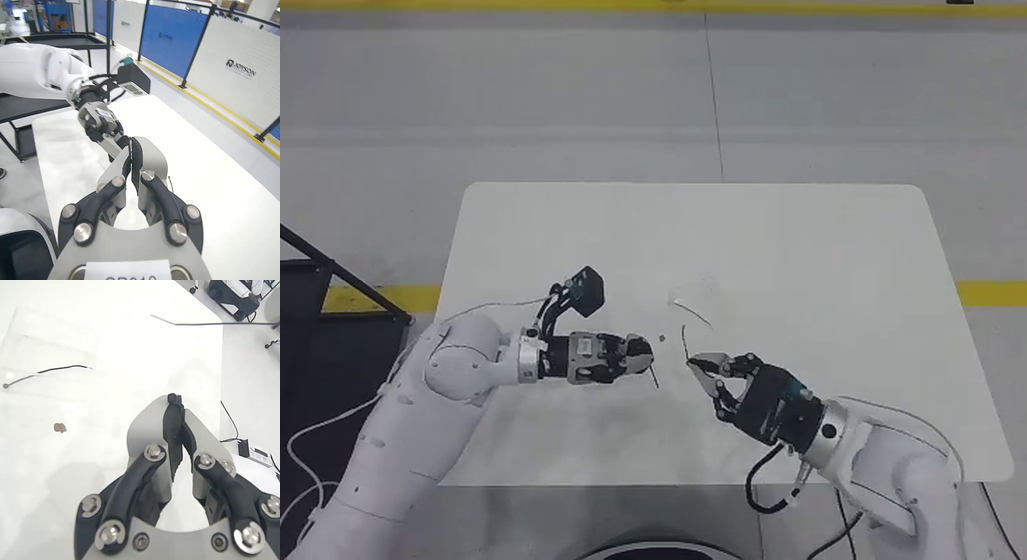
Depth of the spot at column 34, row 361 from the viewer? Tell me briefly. Roughly 263mm from the viewpoint.
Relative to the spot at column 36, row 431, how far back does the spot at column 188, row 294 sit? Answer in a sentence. It's 318mm deeper.
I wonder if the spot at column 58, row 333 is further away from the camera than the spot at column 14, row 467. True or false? True.
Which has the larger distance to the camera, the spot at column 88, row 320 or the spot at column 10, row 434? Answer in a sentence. The farther one is the spot at column 88, row 320.
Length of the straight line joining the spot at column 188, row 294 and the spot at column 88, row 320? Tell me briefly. Estimated: 392mm.
